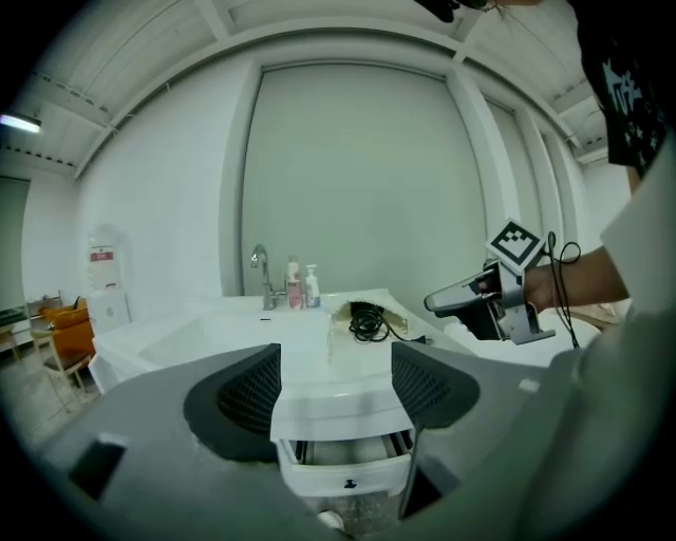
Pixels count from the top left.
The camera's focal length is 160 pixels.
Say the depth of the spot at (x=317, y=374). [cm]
Close to 28.5cm.

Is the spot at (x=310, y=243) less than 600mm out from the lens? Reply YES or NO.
NO

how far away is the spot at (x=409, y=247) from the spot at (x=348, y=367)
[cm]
I get 73.8cm.

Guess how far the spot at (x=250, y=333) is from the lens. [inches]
20.4in or so.

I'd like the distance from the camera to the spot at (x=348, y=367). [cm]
I'd estimate 29.7cm.

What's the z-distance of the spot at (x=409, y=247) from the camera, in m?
Its depth is about 0.845m.

